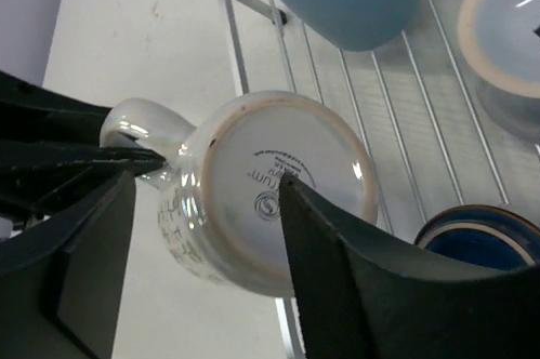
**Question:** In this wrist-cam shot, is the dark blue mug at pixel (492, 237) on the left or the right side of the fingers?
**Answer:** Right

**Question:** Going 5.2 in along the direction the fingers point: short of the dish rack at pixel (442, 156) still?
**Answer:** No

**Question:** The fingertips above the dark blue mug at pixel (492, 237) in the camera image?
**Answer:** Yes

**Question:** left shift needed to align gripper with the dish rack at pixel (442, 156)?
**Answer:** No

